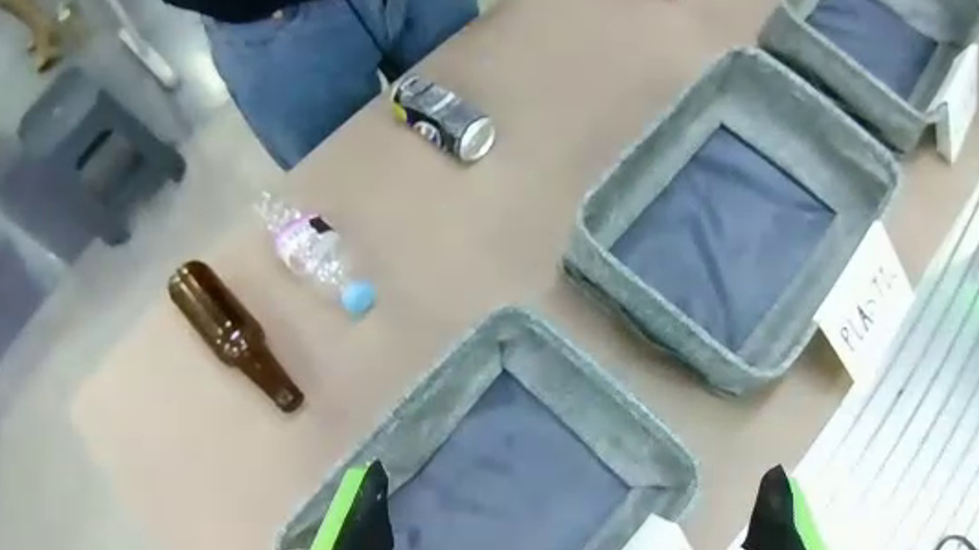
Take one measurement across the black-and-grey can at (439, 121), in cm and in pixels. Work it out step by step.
Actual size ≈ 5.0 cm
Endpoints: (427, 139), (457, 95)
Size in the image = √((457 - 427)² + (139 - 95)²) = 53 px
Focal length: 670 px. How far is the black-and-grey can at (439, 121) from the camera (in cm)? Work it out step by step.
Depth = focal length · actual size / size in the image = 670 · 5.0 / 53 = 63.2 cm
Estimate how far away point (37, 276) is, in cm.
145.7
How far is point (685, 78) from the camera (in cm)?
63.5
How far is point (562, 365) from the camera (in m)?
0.557
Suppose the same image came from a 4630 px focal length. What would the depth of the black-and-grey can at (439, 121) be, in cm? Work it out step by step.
Depth = focal length · actual size / size in the image = 4630 · 5.0 / 53 = 436.8 cm
